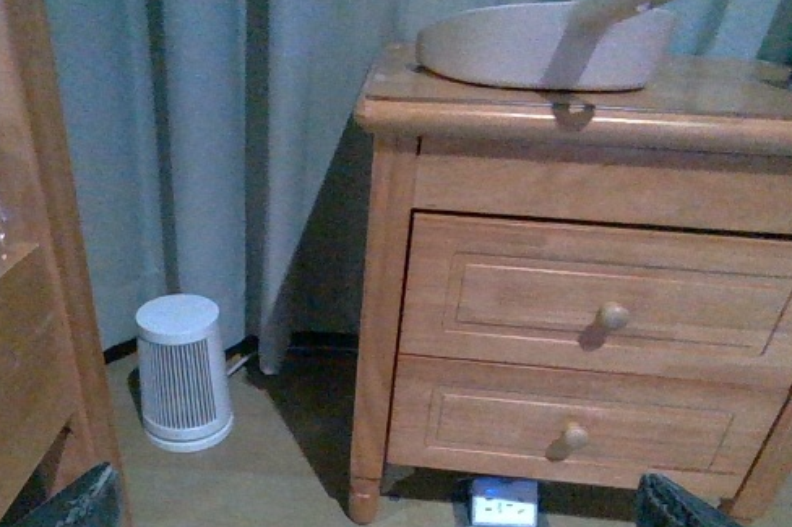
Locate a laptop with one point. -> Not found.
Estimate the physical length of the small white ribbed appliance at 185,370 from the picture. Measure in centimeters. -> About 22.2 cm.
